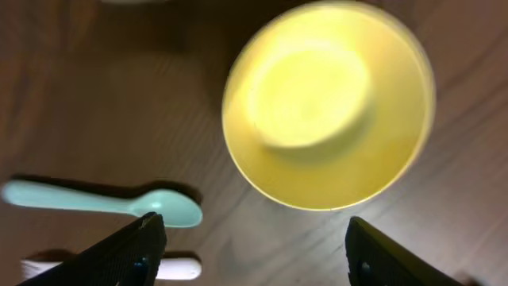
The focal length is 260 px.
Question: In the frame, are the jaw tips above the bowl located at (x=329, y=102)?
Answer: no

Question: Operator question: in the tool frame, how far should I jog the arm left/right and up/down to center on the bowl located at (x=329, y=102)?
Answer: right 2.2 inches and up 0.8 inches

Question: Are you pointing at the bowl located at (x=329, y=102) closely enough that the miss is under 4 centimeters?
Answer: no

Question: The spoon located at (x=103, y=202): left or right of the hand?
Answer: left

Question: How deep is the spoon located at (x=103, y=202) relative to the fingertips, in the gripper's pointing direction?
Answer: 3.5 inches

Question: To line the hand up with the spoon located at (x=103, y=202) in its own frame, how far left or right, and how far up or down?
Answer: left 4.6 inches and down 2.2 inches

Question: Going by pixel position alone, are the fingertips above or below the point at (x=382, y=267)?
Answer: above

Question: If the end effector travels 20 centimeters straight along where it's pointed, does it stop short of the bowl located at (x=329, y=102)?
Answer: no

